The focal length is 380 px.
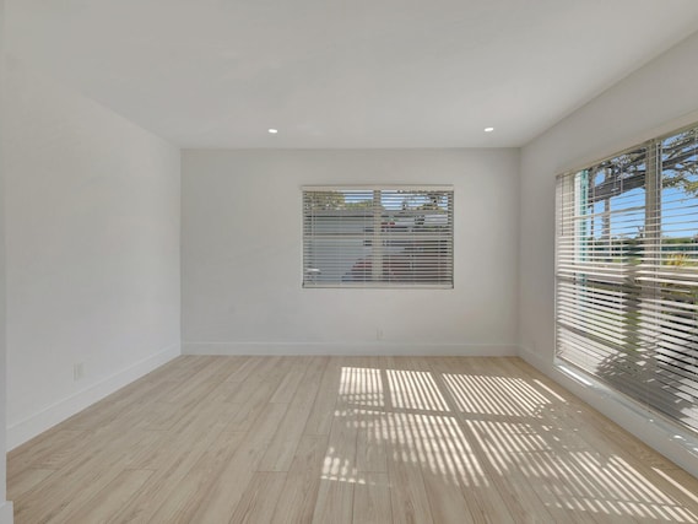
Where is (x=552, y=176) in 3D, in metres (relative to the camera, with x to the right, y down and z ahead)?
(2.11, -0.89, 3.82)

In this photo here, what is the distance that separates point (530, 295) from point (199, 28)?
4036 millimetres

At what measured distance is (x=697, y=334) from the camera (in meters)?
2.13

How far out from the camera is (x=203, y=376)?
13.2 ft

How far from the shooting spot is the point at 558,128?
3678 mm

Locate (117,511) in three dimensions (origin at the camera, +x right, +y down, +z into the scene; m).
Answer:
(-1.14, 1.23, 1.93)

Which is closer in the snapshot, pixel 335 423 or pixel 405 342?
pixel 335 423

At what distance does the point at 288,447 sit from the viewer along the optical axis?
251cm

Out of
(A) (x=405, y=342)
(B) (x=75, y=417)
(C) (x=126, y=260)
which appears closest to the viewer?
(B) (x=75, y=417)

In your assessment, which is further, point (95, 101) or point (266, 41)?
point (95, 101)

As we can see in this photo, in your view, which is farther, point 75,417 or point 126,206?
point 126,206

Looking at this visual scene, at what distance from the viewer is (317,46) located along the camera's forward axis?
2.38 m

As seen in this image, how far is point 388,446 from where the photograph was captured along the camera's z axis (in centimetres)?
250

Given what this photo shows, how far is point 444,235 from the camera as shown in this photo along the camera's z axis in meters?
4.73

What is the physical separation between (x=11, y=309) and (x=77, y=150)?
53.1 inches

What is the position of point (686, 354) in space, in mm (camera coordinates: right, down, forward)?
(2037, 555, 2192)

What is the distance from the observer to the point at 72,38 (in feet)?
7.81

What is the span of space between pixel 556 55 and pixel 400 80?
105 cm

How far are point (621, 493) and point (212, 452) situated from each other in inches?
93.9

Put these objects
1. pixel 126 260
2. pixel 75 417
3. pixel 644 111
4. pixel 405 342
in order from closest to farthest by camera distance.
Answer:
pixel 644 111, pixel 75 417, pixel 126 260, pixel 405 342

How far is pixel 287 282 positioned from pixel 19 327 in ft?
8.55

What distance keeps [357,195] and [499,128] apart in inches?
71.2

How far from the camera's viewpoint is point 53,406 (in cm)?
291
